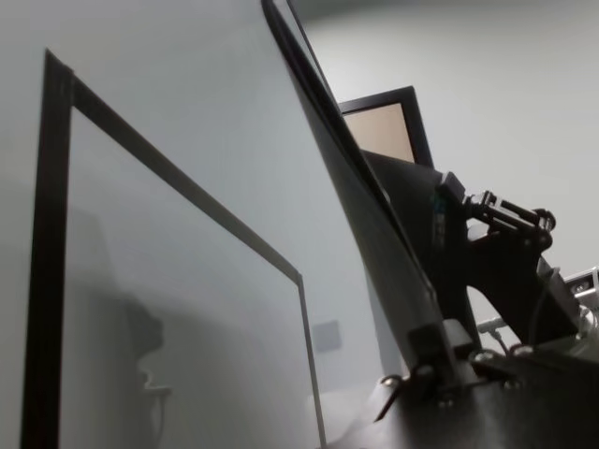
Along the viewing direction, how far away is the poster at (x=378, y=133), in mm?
about 1883 millimeters
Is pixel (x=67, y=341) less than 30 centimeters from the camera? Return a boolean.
true
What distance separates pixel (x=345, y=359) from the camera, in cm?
about 59.9 centimeters
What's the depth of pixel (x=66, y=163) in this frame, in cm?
about 21.5 centimeters
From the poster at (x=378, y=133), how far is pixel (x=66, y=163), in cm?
about 173.0 centimeters
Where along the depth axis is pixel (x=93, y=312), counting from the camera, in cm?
about 21.0 centimeters
